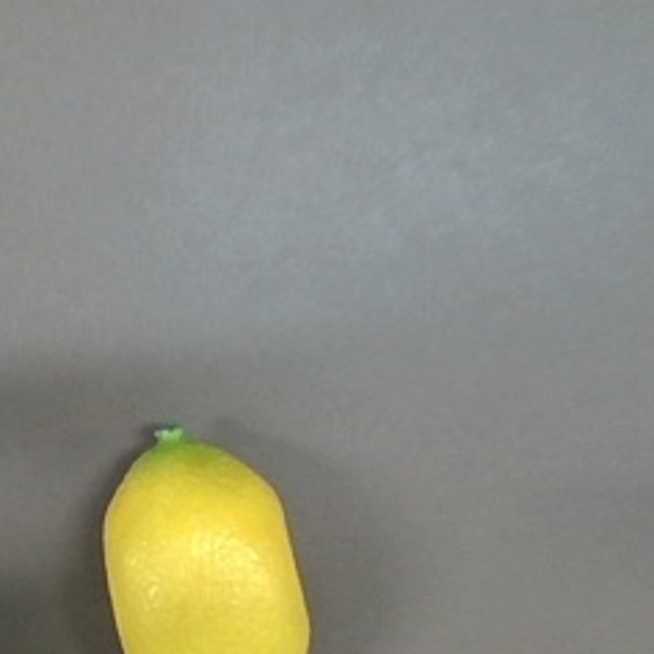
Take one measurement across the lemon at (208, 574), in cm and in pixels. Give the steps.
Actual span ≈ 5.3 cm
Edge pixels: (110, 598), (290, 555)
Span in pixels = √((290 - 110)² + (598 - 555)²) = 185 px
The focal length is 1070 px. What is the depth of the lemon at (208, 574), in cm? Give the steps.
Distance = focal length × actual span / span in pixels = 1070 × 5.3 / 185 = 30.7 cm
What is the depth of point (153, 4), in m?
0.34
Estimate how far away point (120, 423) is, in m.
0.35
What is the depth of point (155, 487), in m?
0.31
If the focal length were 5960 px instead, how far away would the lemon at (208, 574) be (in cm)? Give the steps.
Distance = focal length × actual span / span in pixels = 5960 × 5.3 / 185 = 170.7 cm
